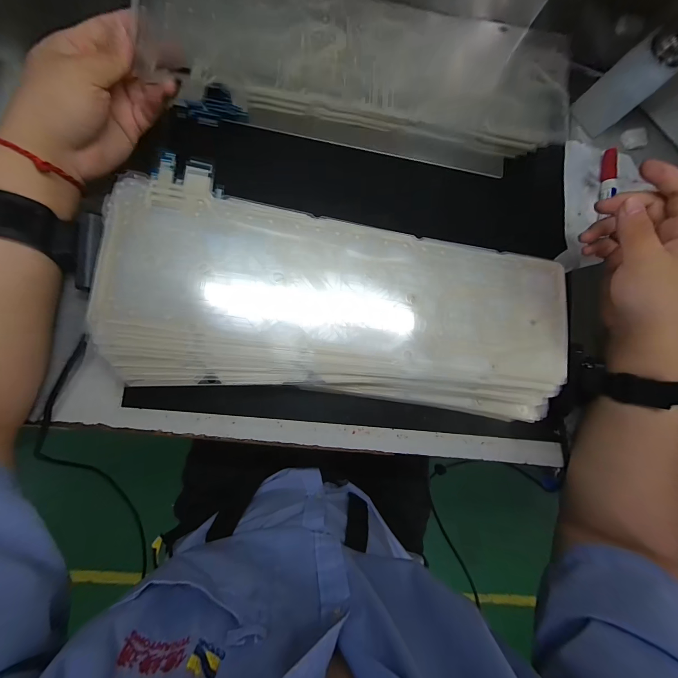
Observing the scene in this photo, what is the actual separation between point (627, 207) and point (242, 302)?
339 millimetres

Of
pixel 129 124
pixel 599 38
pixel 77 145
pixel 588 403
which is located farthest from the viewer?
pixel 599 38

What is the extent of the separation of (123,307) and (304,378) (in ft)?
0.53

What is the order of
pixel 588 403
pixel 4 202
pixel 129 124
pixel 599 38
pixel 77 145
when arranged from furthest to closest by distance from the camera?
1. pixel 599 38
2. pixel 588 403
3. pixel 129 124
4. pixel 77 145
5. pixel 4 202

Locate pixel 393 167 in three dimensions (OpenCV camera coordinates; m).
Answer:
(0.102, -0.321, 0.558)

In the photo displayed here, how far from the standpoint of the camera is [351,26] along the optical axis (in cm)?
29.5

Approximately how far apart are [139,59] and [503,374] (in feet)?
1.45

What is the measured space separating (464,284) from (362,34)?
10.63 inches

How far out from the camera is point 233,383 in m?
0.26

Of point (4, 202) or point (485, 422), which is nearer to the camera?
point (4, 202)

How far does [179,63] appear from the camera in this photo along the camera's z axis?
268mm

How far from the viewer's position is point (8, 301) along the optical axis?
244 millimetres

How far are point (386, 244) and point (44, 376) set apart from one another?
0.34 meters

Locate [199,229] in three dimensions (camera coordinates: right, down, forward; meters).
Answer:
(-0.123, -0.096, 0.262)

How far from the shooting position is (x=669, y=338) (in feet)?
0.84

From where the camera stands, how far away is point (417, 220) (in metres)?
0.59

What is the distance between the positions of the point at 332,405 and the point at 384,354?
10.7 centimetres

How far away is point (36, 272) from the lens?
10.11 inches

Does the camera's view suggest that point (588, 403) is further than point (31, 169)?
Yes

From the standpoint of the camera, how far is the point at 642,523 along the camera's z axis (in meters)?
0.29

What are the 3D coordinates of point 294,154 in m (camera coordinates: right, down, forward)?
(-0.083, -0.342, 0.552)

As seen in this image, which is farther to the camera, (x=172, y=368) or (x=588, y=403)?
(x=588, y=403)

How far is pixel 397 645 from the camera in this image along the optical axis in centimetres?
21.2
